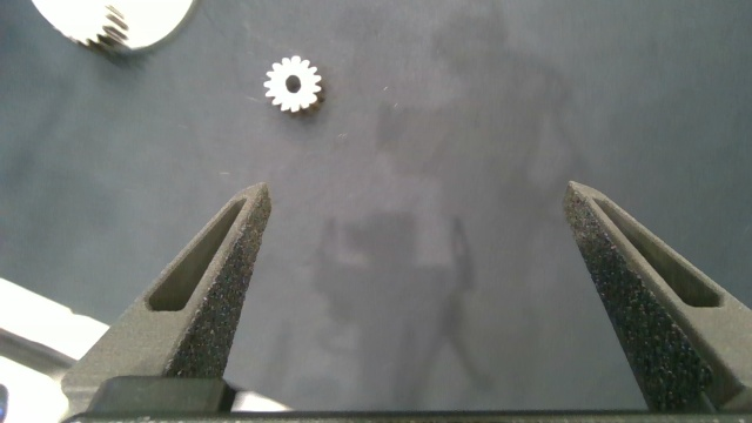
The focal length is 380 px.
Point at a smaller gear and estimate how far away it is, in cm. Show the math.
Pixel: (294, 93)
Endpoints: (290, 58), (295, 112)
Apparent span = √((295 - 290)² + (112 - 58)²) = 54 px
True span ≈ 4.2 cm
Distance = focal length × true span / apparent span = 380 × 4.2 / 54 = 29.6 cm
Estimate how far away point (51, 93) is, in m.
0.322
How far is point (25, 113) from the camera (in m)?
0.322
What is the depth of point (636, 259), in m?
0.089
